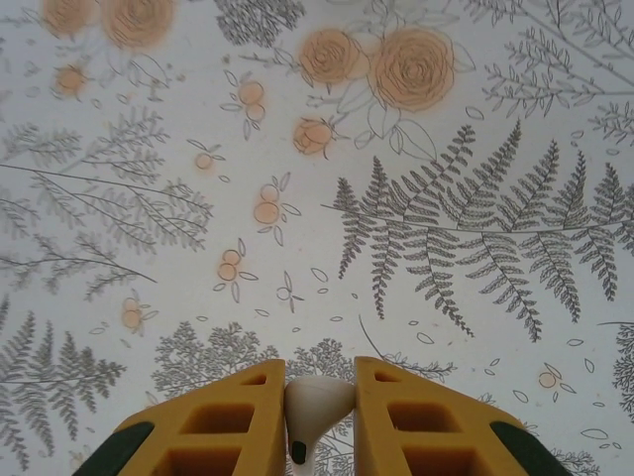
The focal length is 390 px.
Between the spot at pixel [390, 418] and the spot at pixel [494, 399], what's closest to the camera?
spot at pixel [390, 418]
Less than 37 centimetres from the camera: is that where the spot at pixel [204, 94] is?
Yep
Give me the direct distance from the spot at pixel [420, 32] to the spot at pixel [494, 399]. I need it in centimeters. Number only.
17.9
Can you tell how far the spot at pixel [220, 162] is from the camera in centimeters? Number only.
20.2
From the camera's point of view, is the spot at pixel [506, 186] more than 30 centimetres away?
Nope
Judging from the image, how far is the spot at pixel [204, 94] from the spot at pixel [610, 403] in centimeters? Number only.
24.6
